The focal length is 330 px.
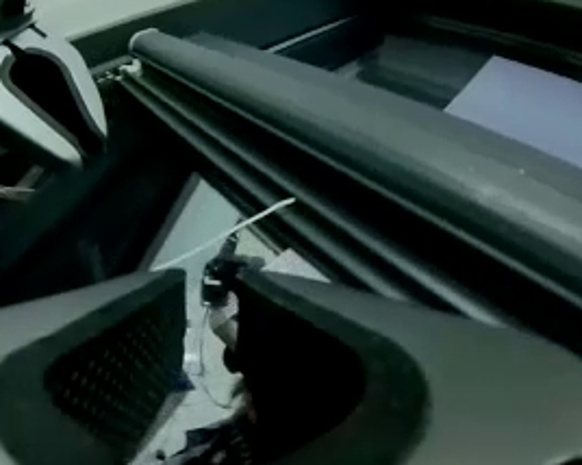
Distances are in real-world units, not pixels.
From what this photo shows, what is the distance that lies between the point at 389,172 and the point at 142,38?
359mm

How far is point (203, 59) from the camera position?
28.9 cm

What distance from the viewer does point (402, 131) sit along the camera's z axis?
0.689 ft

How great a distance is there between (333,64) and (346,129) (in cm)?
58.1

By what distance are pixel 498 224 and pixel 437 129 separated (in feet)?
0.252

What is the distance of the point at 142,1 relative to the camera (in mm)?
362

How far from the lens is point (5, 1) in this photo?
111mm

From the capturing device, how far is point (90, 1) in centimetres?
30.9

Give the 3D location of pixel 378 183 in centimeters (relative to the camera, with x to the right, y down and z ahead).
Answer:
(5.4, -2.8, 20.5)

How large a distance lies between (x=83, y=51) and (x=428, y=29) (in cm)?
77.2

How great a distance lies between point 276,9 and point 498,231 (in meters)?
0.562

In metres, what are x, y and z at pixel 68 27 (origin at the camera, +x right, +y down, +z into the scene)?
(-0.297, -0.263, 0.312)

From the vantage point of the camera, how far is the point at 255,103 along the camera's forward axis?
0.249 m

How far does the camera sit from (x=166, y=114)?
30.7 centimetres

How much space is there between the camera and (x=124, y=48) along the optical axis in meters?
0.366

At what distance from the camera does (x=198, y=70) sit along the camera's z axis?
0.282m

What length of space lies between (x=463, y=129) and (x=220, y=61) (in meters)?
0.221

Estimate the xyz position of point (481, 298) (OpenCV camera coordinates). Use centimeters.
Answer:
(10.1, 4.0, 18.2)
